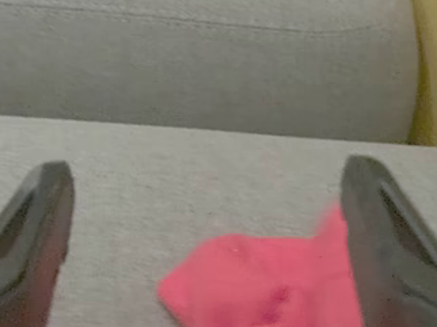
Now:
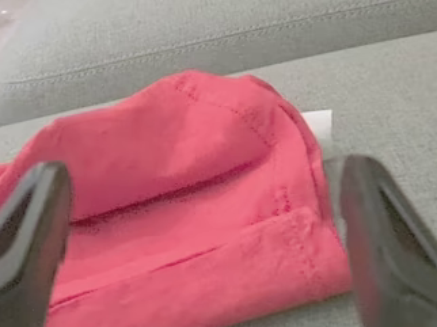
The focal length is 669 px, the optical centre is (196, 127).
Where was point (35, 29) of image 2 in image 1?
out of view
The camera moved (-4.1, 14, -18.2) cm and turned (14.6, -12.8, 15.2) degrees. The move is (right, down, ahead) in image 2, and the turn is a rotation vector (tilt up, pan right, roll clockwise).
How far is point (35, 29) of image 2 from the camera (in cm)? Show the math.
Match in image 1: out of view, so can't triangulate
Depth ~ 74.2 cm
